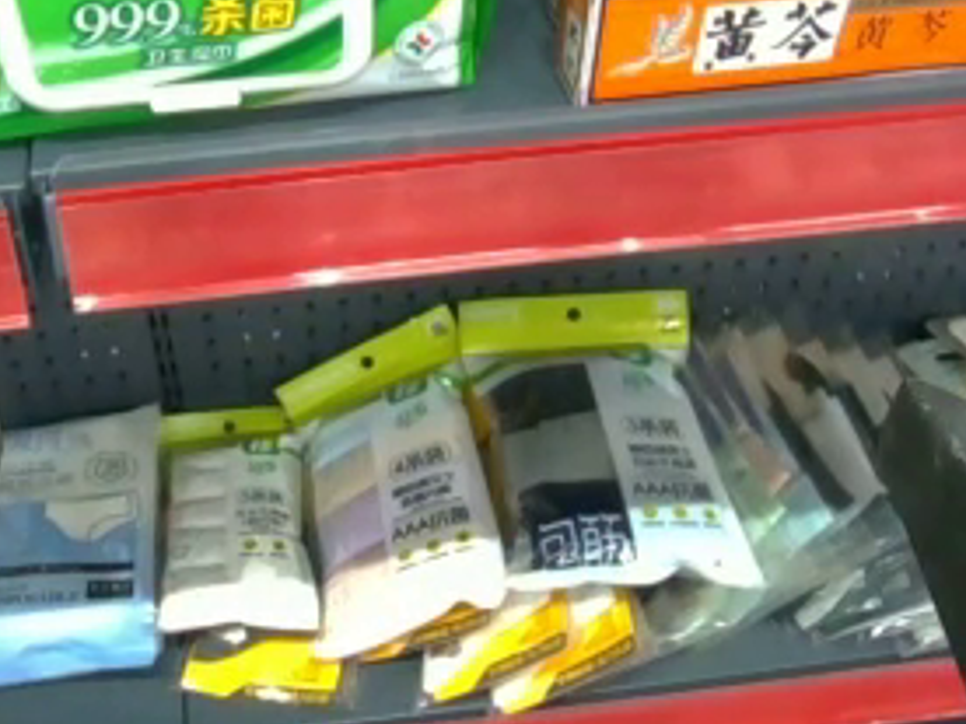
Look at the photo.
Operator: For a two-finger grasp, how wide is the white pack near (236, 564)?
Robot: 8.7 centimetres.
